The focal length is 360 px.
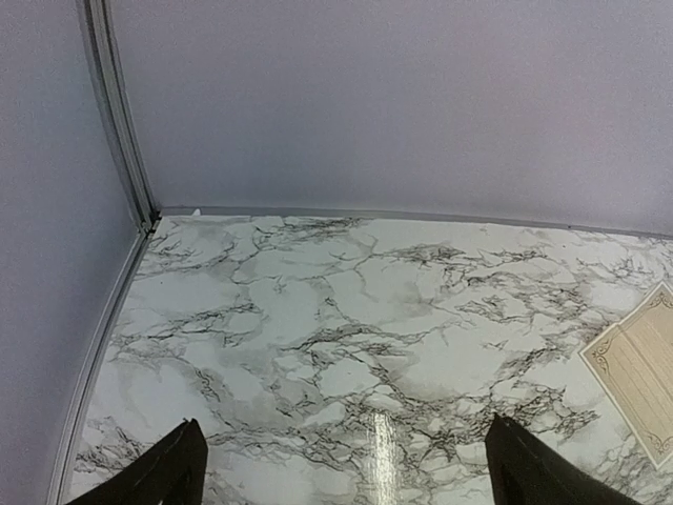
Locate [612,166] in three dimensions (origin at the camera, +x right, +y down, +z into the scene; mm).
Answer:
(457, -158, 470)

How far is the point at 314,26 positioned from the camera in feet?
1.13

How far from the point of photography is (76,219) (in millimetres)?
343

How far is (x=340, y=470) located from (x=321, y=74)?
42.1 cm

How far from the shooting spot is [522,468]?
0.234 ft

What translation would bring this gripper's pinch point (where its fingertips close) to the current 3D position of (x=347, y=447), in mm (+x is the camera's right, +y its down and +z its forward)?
(3, 114, 193)

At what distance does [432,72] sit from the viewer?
1.259ft

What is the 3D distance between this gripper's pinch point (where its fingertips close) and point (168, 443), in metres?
0.05

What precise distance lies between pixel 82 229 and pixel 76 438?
244mm

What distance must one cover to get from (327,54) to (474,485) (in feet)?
1.56

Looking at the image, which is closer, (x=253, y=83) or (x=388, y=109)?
(x=253, y=83)

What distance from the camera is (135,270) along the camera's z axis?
41.9cm

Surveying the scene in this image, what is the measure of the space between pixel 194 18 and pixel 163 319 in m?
0.35

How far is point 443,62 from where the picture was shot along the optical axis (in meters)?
0.38

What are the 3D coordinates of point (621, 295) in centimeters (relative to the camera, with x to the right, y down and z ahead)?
(43.2, 5.5, 43.2)

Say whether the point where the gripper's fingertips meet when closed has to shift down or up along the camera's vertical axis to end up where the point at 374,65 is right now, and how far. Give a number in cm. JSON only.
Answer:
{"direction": "up", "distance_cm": 28.4}

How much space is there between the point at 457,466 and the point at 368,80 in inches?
16.86

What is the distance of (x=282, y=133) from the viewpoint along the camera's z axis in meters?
0.44

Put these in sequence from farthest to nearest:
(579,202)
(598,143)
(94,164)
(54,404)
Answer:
(579,202) → (598,143) → (94,164) → (54,404)

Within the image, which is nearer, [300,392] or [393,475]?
[393,475]

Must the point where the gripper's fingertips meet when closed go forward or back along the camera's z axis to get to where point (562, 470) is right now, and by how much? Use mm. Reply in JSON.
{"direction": "back", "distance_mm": 33}

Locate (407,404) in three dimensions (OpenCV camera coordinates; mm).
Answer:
(62, 139, 318)

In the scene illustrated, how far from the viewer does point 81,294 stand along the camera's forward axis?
1.155 feet

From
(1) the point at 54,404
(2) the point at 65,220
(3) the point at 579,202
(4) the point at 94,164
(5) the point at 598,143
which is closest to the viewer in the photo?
(1) the point at 54,404

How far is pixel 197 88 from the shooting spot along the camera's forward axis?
0.39 m

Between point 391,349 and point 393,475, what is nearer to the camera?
point 393,475

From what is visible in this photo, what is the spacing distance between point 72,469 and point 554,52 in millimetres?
722
